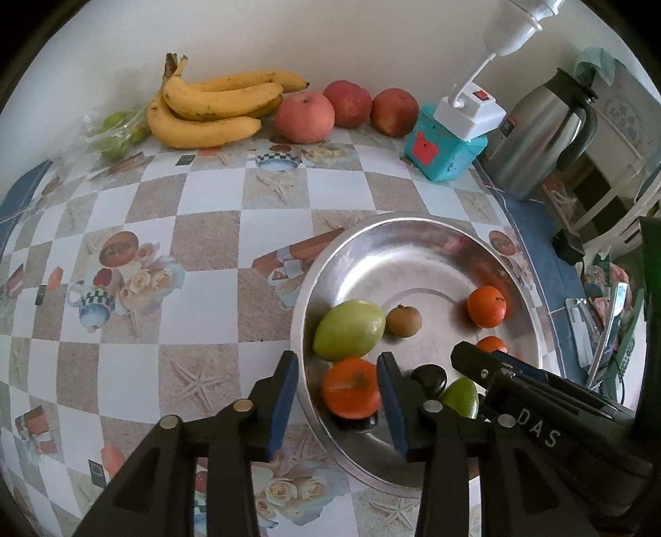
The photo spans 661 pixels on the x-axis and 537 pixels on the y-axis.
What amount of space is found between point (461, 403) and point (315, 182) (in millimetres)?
244

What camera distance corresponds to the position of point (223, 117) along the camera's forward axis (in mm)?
228

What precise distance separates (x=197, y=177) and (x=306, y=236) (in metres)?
0.144

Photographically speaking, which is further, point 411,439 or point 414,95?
point 414,95

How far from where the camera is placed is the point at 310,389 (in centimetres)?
14.2

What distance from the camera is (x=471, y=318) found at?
8.70 inches

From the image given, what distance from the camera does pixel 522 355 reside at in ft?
0.645

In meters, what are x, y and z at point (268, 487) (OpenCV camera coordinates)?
(-0.046, 0.137, 0.134)

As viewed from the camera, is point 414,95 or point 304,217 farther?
point 414,95

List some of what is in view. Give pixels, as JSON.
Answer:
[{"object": "plastic bag", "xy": [112, 132]}]

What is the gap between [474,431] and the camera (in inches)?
2.61

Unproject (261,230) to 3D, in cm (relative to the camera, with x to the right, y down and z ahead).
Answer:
(-6.5, -5.3, 21.5)

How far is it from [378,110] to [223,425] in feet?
1.290

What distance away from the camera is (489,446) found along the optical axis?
0.059 m

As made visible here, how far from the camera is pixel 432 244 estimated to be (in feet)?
0.756

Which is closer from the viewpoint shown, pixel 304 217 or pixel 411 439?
pixel 411 439

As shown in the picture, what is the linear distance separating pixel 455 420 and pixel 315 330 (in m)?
0.111

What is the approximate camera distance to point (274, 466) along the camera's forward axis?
5.59 inches
